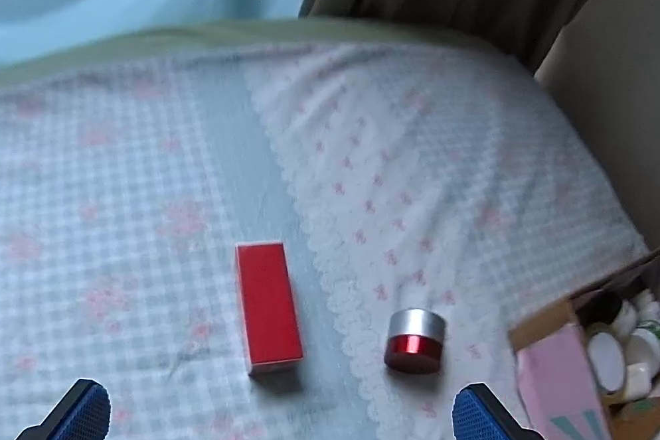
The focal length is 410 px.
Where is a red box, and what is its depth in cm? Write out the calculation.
Pixel: (266, 298)
Edge pixels: (260, 243), (276, 369)
Size in the image = sqrt((276 - 260)^2 + (369 - 243)^2) = 127 px
Real size: about 10.6 cm
Distance = focal length * real size / size in the image = 410 * 10.6 / 127 = 34.2 cm
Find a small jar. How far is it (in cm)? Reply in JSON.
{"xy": [417, 331], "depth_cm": 32.8}
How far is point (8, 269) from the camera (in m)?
0.332
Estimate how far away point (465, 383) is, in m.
0.356
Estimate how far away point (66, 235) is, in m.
0.359
